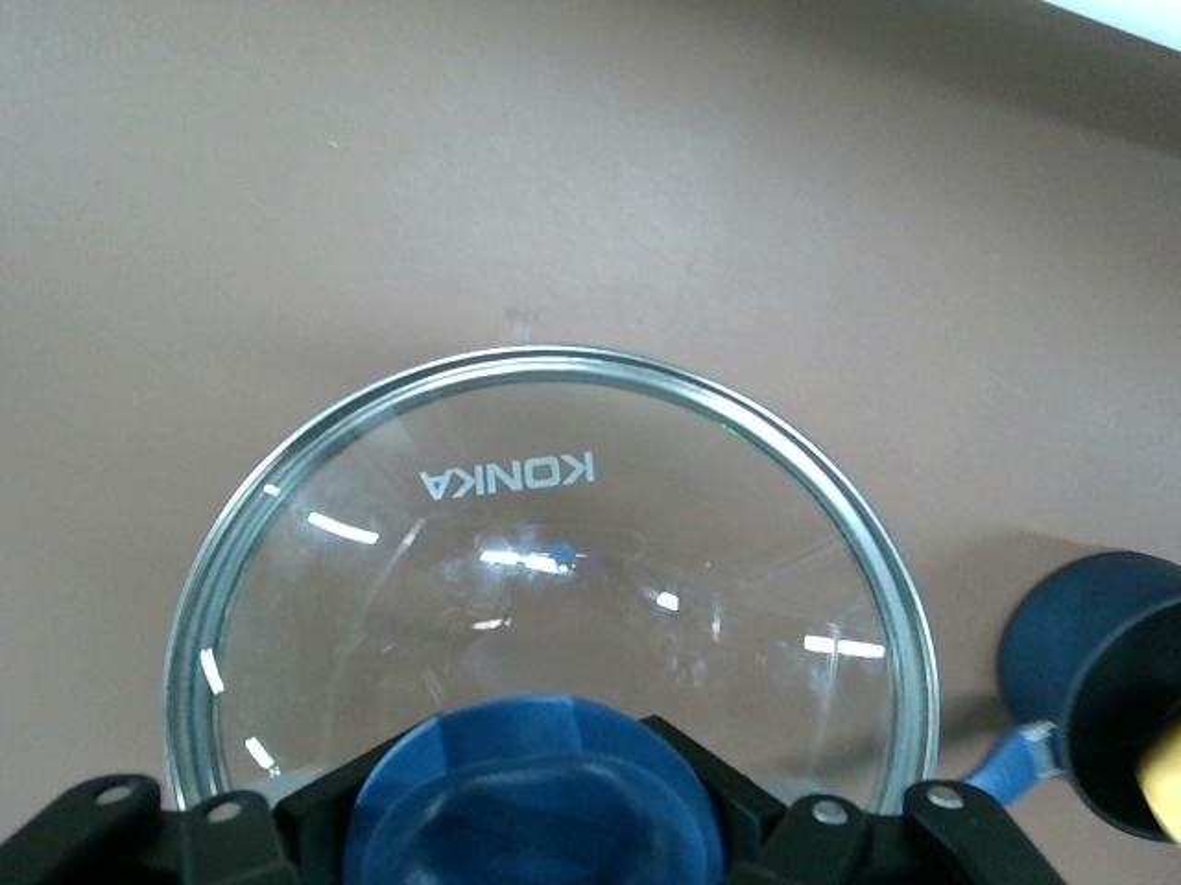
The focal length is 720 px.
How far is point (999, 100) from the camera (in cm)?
43.2
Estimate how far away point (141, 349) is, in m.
0.455
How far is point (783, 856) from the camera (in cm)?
9.9
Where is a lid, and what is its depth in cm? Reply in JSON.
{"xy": [392, 581], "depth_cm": 20.0}
